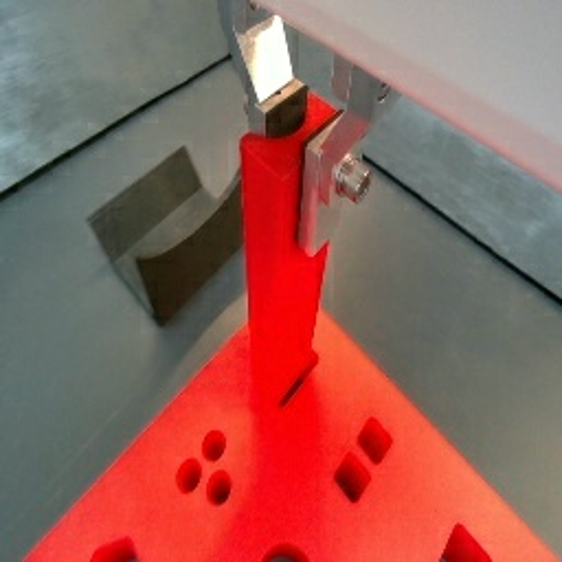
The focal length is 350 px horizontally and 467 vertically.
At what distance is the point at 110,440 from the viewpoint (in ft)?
0.878

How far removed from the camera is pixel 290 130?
0.128 metres

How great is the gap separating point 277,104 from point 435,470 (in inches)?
7.72

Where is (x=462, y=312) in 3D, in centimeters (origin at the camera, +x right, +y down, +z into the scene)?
(18.3, 2.1, 33.2)

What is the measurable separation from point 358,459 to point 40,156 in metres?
0.422

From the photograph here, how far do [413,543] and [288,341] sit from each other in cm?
11.5

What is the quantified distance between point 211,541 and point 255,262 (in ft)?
0.421

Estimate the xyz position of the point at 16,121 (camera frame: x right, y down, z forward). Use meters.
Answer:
(-0.284, -0.134, 0.375)

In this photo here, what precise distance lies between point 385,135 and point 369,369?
0.842ft

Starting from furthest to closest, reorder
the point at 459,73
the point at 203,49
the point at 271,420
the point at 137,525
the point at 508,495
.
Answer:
the point at 203,49 → the point at 508,495 → the point at 271,420 → the point at 137,525 → the point at 459,73

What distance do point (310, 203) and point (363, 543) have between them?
0.518 feet

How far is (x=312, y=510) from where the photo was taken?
0.672ft

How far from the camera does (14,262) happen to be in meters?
0.344

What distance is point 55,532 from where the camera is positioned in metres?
0.195

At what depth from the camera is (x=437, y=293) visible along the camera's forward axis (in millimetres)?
342

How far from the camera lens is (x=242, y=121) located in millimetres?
460

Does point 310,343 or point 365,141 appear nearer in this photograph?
point 310,343

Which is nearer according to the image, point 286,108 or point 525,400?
point 286,108

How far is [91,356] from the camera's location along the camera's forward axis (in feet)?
0.983

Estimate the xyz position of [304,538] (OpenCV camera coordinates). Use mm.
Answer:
(17, 111, 198)

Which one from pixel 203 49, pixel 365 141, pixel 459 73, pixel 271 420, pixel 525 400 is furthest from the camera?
pixel 203 49

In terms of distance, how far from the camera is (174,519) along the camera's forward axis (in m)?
0.200
